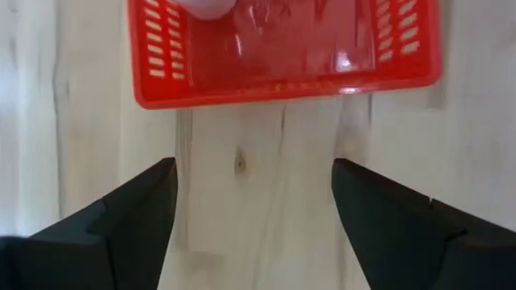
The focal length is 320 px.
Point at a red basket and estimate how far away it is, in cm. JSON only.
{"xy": [327, 30], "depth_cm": 20.8}
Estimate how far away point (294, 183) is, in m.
0.218
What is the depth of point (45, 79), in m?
0.249
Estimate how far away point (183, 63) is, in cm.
22.1
